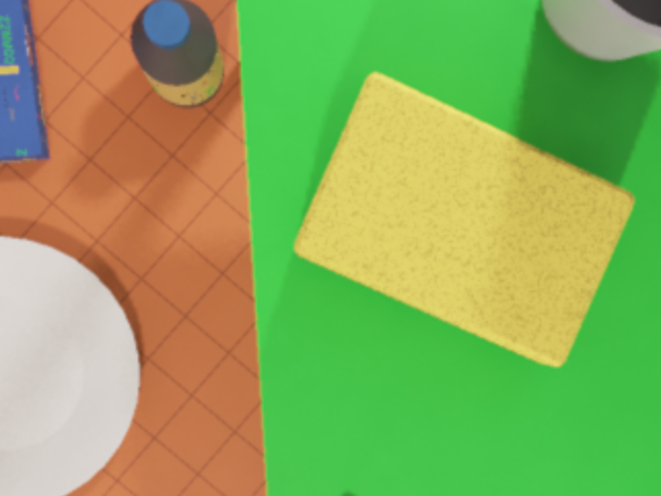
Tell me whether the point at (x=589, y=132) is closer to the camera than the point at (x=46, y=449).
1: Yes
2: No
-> 1
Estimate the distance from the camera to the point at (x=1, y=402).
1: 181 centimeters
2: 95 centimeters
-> 2
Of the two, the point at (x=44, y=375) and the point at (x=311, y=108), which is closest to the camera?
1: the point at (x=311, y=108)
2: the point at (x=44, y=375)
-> 1
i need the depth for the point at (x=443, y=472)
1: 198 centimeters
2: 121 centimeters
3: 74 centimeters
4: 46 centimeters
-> 4
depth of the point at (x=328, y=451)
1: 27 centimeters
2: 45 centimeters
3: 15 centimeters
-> 2
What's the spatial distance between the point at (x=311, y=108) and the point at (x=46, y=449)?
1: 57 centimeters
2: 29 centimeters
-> 1
